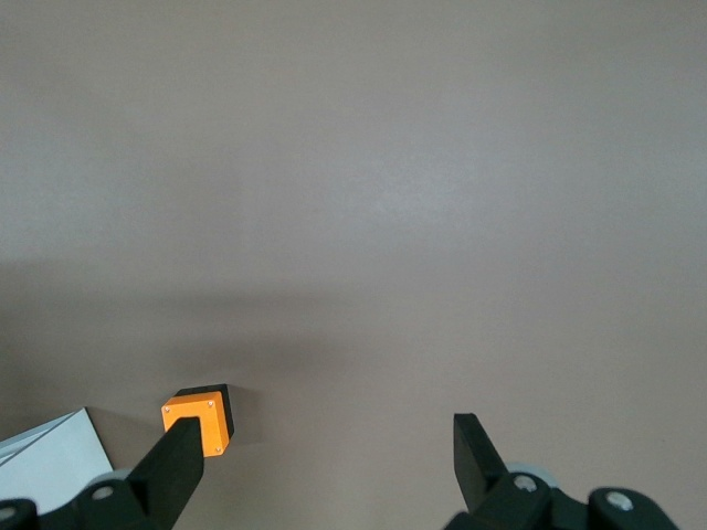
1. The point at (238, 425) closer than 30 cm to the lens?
no
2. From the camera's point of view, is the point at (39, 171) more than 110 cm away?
no
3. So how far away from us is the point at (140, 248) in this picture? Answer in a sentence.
The point at (140, 248) sits about 60.6 cm away.
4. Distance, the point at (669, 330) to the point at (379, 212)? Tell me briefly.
46.7 cm
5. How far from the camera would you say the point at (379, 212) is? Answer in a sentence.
I'd say 60.7 cm.
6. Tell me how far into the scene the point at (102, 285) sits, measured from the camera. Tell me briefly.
60.9 cm from the camera.
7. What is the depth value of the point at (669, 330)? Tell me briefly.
Somewhere near 62.9 cm.
